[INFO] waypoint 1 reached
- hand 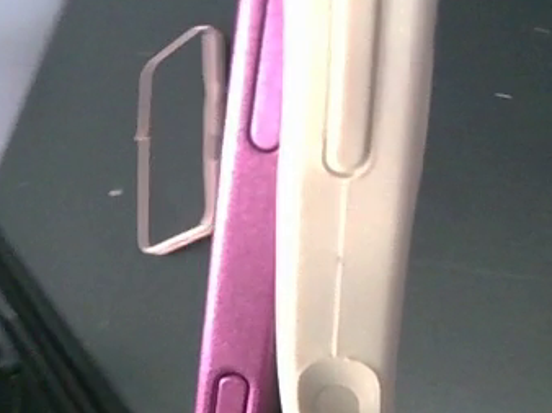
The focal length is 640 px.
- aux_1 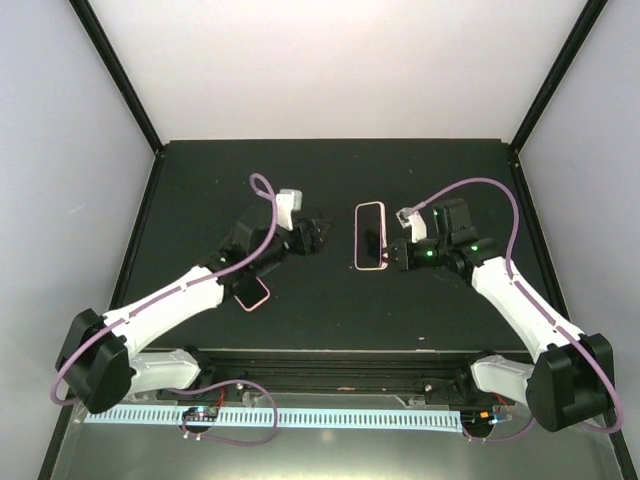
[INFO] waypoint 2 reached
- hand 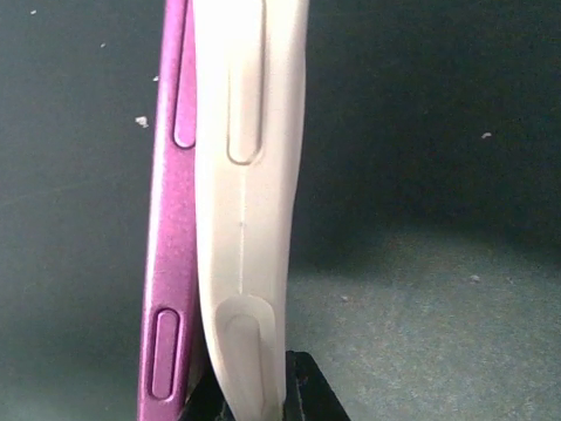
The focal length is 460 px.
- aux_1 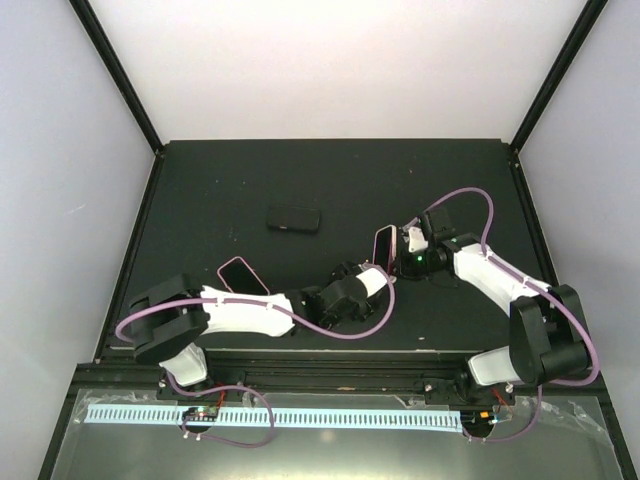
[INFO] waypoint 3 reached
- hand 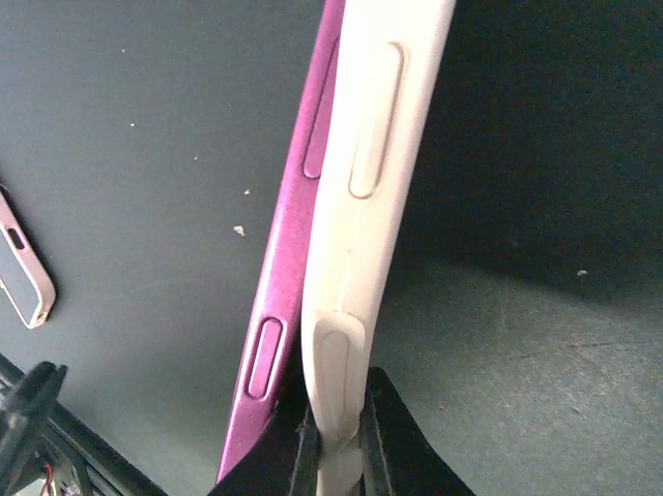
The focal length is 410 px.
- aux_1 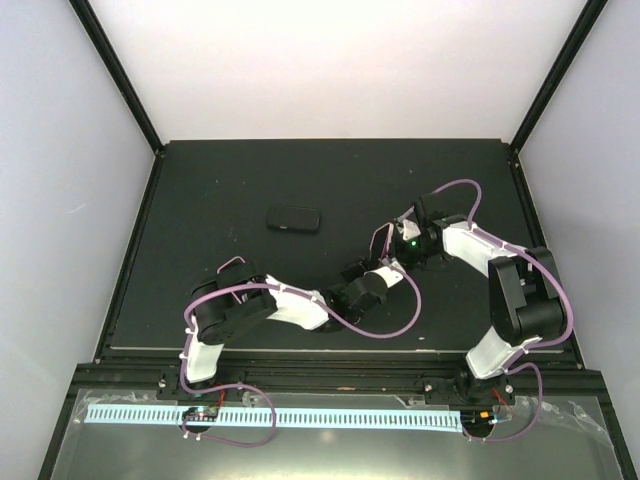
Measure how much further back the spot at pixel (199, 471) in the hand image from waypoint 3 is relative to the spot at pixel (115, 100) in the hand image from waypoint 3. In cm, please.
6.2
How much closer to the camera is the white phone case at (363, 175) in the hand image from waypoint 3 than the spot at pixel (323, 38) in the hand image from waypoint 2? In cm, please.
8.4
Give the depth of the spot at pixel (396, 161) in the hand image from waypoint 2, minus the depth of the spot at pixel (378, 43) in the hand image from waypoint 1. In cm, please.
8.4
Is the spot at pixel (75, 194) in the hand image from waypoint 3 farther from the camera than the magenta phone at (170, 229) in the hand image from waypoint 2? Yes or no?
Yes.
